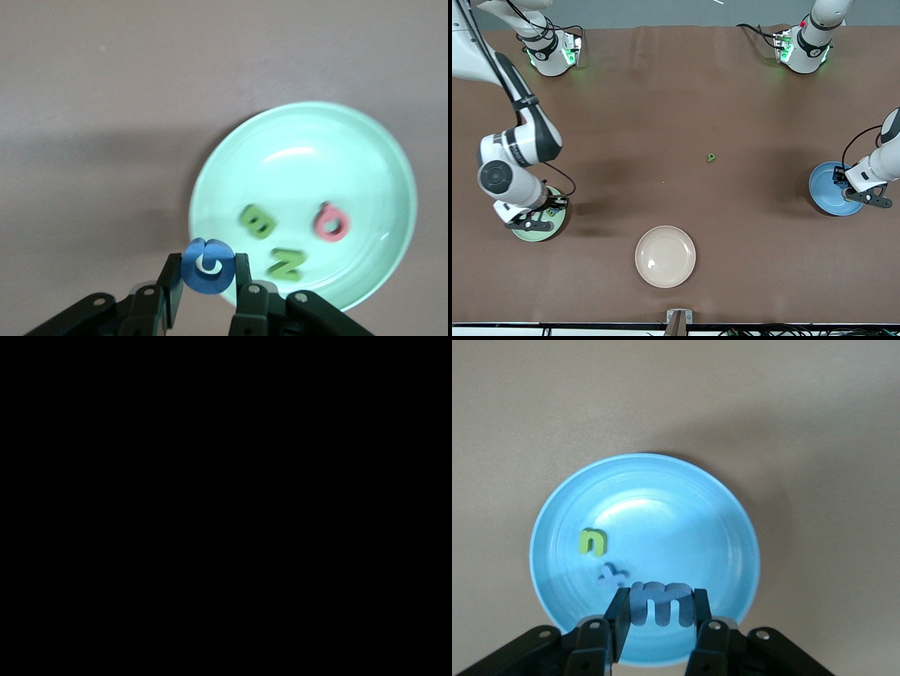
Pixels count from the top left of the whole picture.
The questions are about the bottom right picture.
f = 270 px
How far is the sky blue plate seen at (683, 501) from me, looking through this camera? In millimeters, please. About 244 mm.
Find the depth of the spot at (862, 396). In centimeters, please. About 22.7 cm.
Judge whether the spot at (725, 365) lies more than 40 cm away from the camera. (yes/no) No
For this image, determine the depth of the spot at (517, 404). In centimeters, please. The spot at (517, 404) sits about 23.1 cm away.
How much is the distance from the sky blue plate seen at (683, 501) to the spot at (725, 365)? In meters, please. It comes to 0.118 m.
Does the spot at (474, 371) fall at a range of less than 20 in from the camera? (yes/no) Yes
